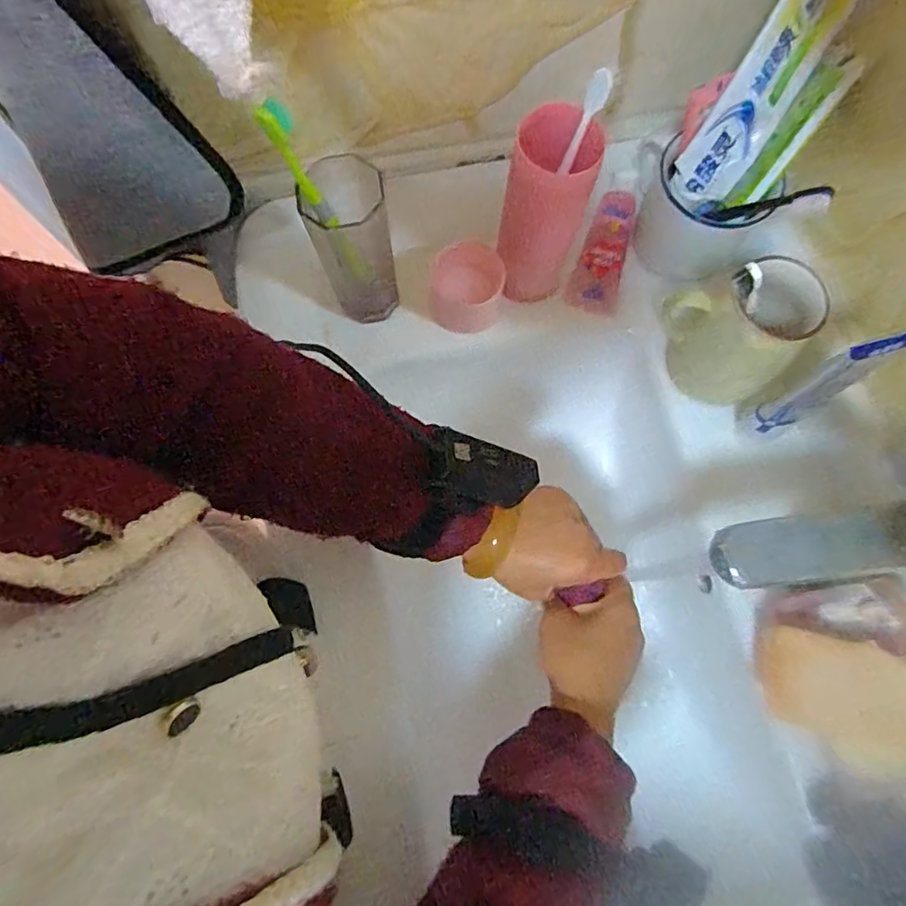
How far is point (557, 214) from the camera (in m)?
0.410
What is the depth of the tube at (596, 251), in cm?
50.9
